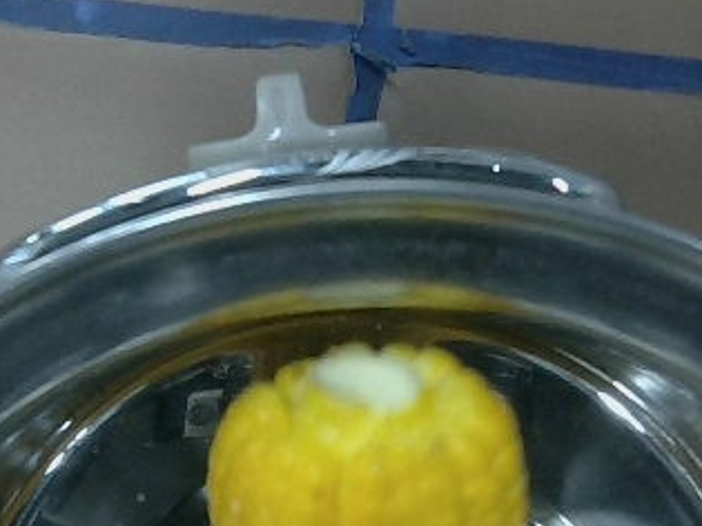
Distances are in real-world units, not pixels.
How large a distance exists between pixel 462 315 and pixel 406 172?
0.033 meters

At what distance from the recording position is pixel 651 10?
0.289 metres

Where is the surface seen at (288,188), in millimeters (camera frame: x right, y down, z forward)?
(-9, -11, 155)

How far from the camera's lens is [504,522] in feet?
0.646

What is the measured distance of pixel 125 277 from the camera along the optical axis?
0.514ft

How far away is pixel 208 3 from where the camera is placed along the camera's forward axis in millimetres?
285

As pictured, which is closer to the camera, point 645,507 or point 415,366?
point 415,366

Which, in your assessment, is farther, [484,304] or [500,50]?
[500,50]

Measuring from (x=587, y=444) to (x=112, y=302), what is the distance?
0.126 meters

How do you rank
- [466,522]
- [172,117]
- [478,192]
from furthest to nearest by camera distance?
[172,117] > [466,522] > [478,192]

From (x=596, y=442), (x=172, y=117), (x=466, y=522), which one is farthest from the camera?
(x=172, y=117)

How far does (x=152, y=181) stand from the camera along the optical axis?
284 mm

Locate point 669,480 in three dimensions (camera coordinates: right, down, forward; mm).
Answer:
(71, 49, 231)

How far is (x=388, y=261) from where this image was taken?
16.2cm

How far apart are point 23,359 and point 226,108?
14.0cm

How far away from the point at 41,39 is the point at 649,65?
0.542 feet

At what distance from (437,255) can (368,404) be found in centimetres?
4.0

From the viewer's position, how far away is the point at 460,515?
190 millimetres

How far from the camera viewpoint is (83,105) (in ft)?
0.932

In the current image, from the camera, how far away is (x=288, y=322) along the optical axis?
0.578 ft

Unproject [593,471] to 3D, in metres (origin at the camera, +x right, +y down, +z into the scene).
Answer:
(0.057, 0.049, 0.240)

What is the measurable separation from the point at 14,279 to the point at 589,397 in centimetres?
13.3
